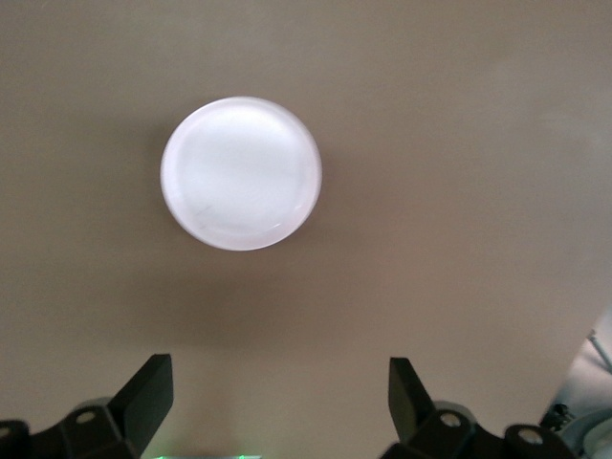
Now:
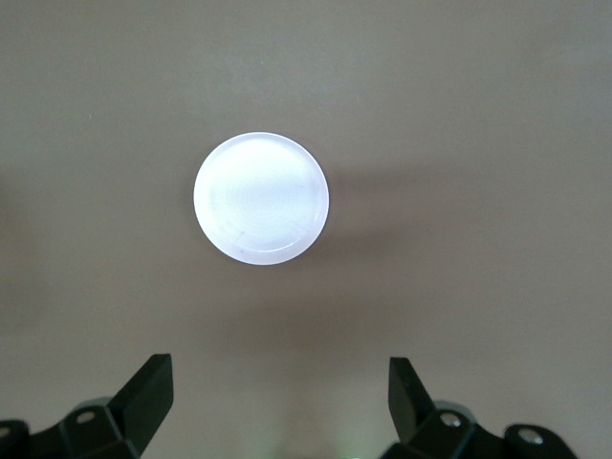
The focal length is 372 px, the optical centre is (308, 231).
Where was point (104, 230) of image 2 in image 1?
[28, 160]
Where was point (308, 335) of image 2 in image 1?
[248, 329]
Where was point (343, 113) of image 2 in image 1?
[356, 109]
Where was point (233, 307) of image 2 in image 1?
[174, 286]
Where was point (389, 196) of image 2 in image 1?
[373, 208]
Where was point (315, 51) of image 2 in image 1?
[348, 32]
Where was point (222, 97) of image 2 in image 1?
[230, 45]
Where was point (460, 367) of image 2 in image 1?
[383, 382]
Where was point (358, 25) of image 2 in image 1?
[399, 22]
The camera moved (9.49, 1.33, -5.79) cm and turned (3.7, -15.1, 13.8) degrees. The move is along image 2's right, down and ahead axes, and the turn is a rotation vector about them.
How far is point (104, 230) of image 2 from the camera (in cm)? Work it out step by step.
In image 1: (28, 160)
Lens distortion: small
Without the rotation = (28, 160) rotated by (-3.7, 15.1, -13.8) degrees = (154, 241)
Disparity in x = 154 − 104 = 50 px
Pixels from centre = 154 − 308 = -154 px
Depth = (focal length × move right − pixels from centre × move ahead) / disparity = (372 × 9.49 − (-154) × (-5.79)) / 50 = (3530.28 − 891.66) / 50 = 2638.62 / 50 = 52.8 cm
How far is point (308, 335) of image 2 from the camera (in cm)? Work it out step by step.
In image 1: (248, 329)
Lens distortion: small
Without the rotation = (248, 329) rotated by (-3.7, 15.1, -13.8) degrees = (374, 355)
Disparity in x = 374 − 308 = 66 px
Pixels from centre = 374 − 308 = 66 px
Depth = (focal length × move right − pixels from centre × move ahead) / disparity = (372 × 9.49 − 66 × (-5.79)) / 66 = (3530.28 − (-382.14)) / 66 = 3912.42 / 66 = 59.3 cm
